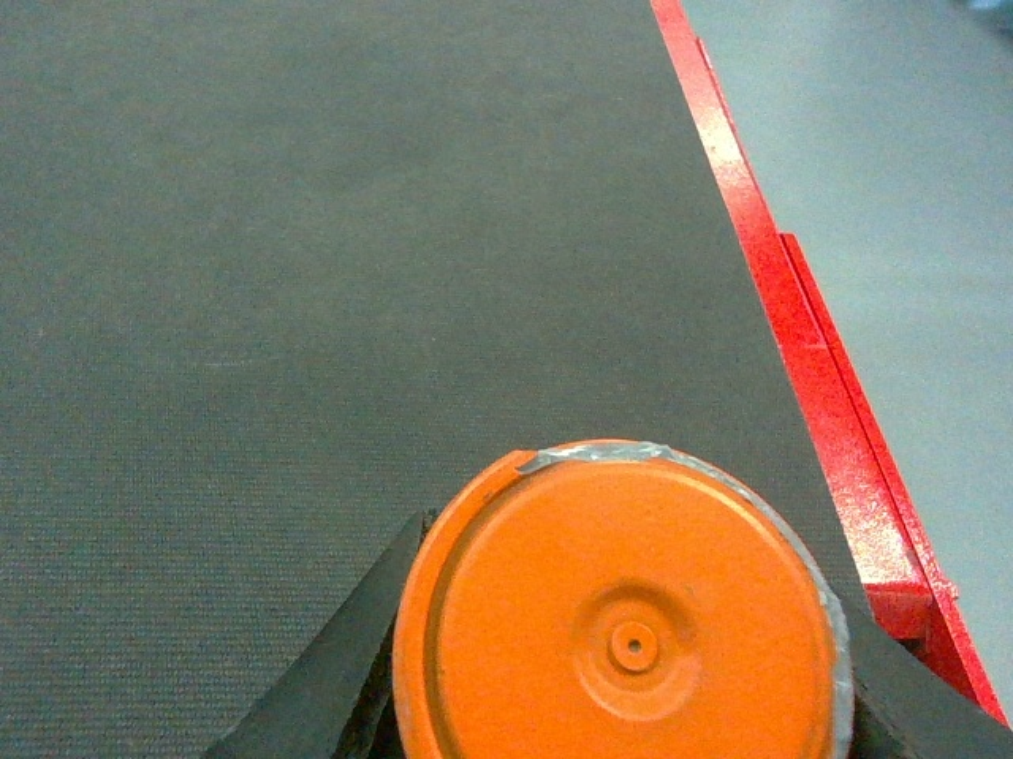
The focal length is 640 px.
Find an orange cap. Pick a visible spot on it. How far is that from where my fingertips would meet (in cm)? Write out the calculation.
Where the fingertips would meet: at (572, 538), depth ≈ 10.1 cm
Orange cap: at (610, 601), depth ≈ 6.3 cm
Ahead = object depth − fingertip depth = 6.3 − 10.1 = -3.8 cm
Right of the fingertips ≈ 0.0 cm
Down from the fingertips ≈ -0.2 cm
Total distance = √(ahead² + right² + down²) = √((-3.8)² + 0.0² + (-0.2)²) = 3.8 cm
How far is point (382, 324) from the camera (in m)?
0.308
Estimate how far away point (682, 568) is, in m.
0.064
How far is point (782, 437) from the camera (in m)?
0.284
